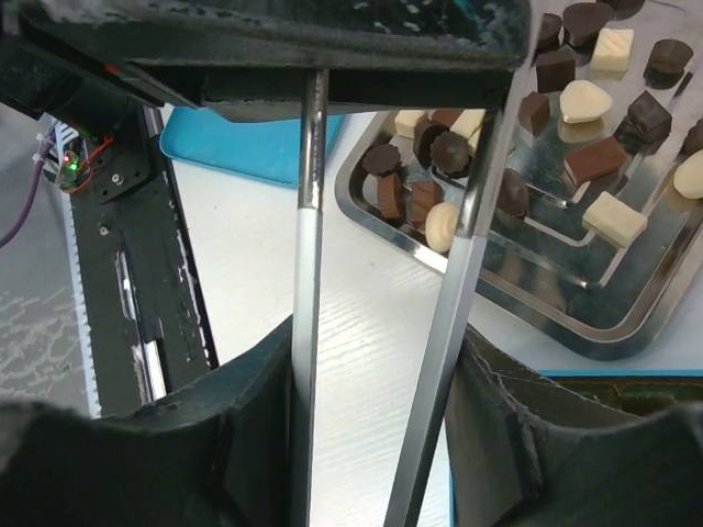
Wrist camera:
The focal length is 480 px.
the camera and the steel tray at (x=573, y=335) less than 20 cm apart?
No.
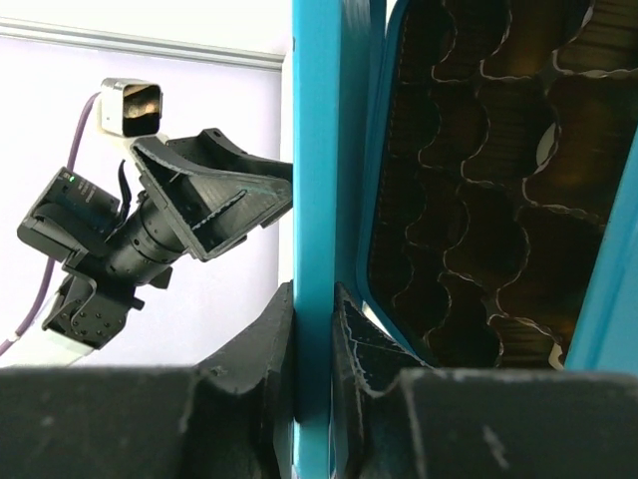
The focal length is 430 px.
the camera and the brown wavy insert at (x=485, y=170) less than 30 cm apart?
Yes.
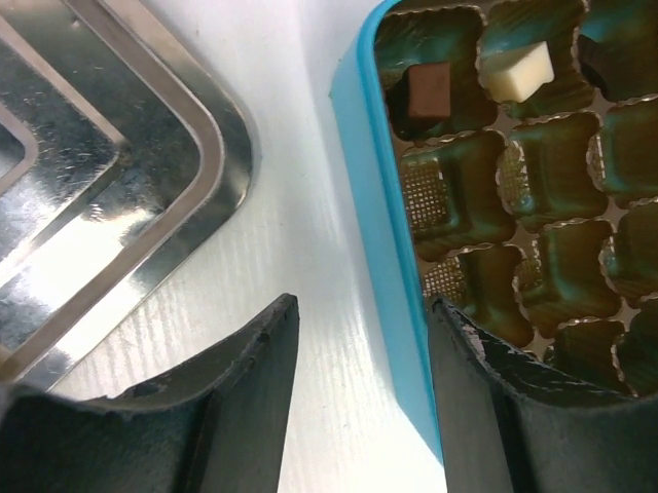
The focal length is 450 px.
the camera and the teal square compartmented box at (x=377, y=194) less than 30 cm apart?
Yes.
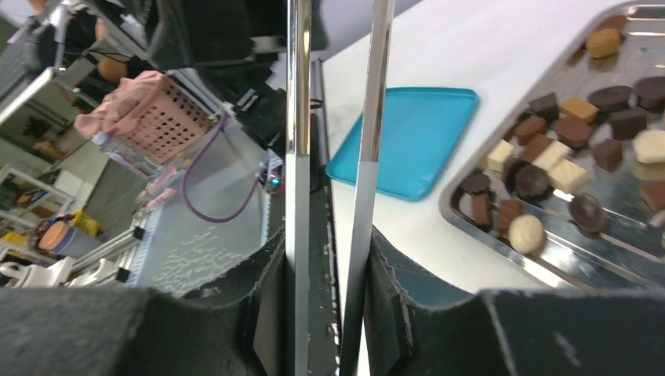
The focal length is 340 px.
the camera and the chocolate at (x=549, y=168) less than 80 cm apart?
Yes.
